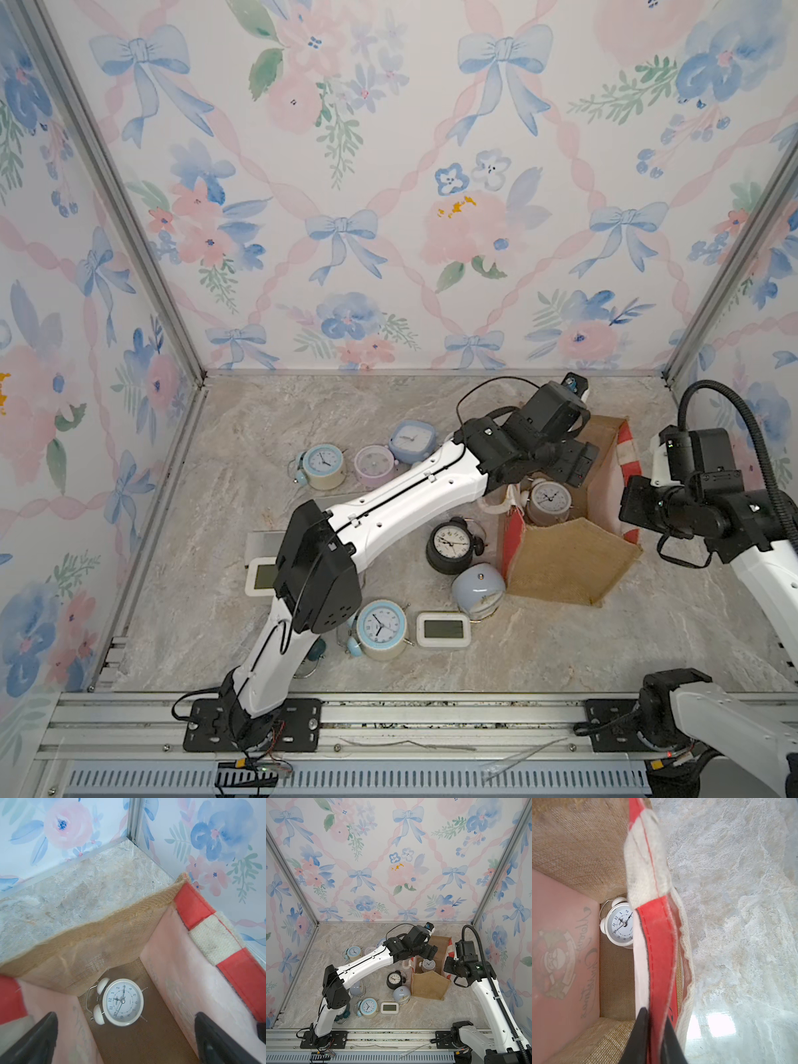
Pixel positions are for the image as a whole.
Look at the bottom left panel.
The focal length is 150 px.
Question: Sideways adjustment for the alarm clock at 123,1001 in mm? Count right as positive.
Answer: -11

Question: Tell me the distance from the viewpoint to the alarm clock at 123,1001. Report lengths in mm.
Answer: 274

